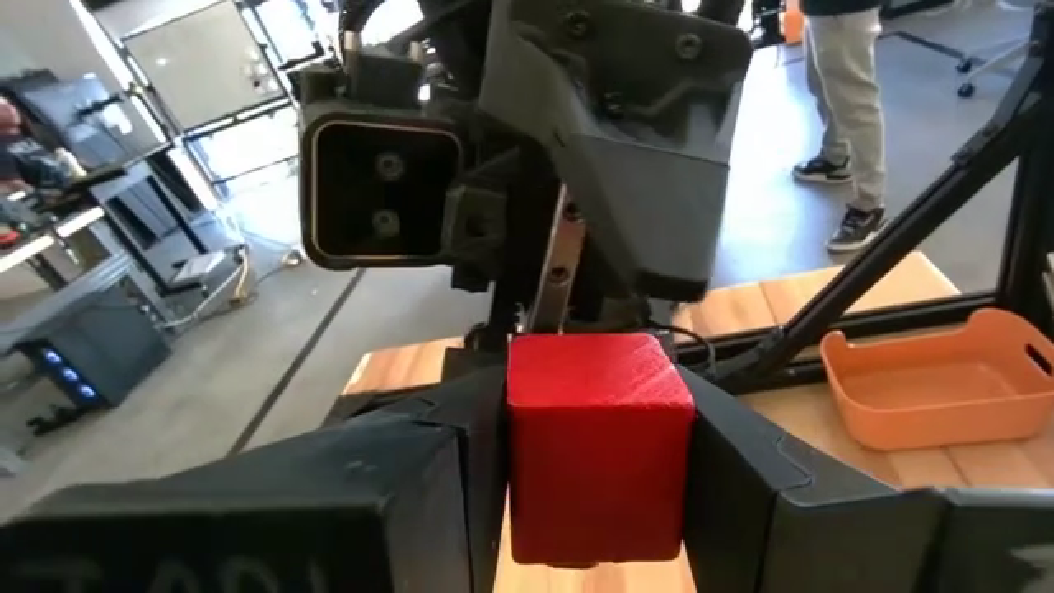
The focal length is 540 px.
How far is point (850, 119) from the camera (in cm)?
201.1
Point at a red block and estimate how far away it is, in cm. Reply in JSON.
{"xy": [601, 410], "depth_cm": 8.4}
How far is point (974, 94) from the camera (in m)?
2.777
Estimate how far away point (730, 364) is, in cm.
54.5
